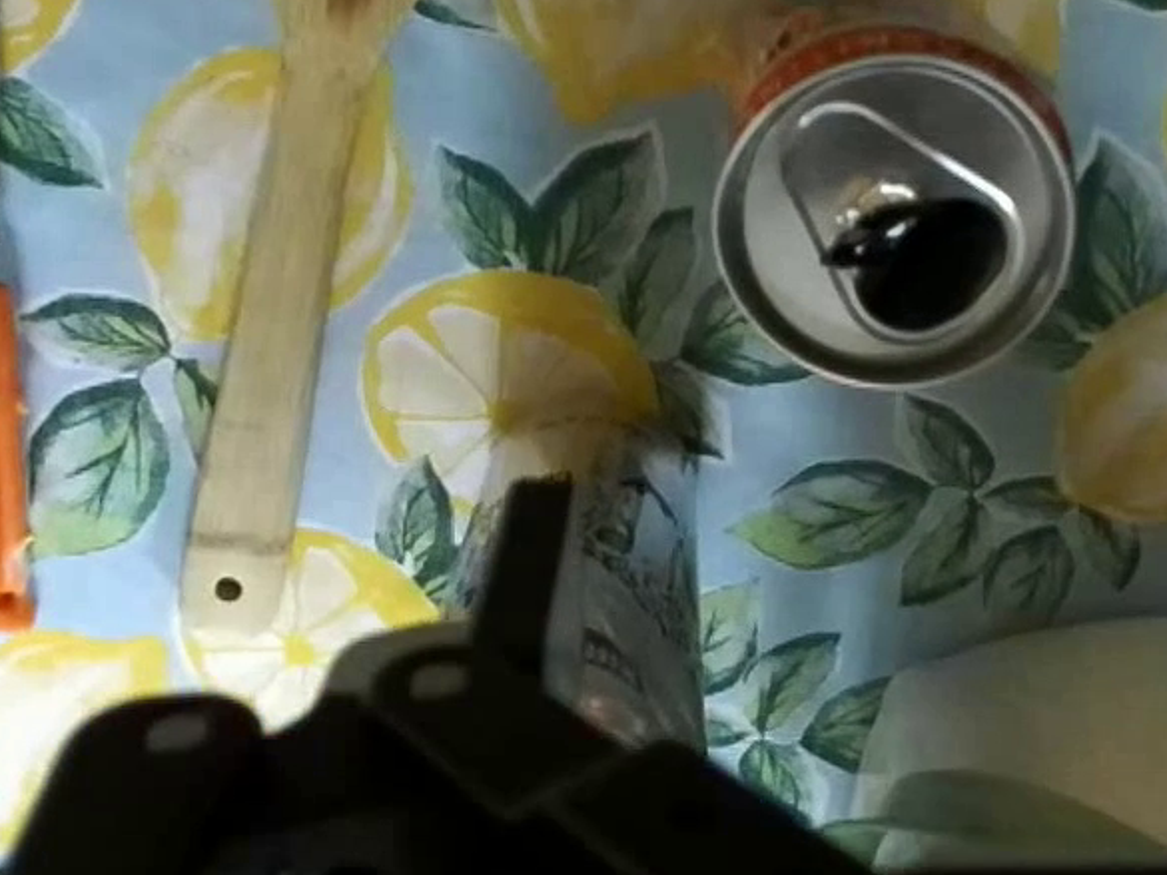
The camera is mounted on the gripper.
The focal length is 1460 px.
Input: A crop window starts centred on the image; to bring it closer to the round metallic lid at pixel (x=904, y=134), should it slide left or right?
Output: right
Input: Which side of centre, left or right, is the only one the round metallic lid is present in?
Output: right
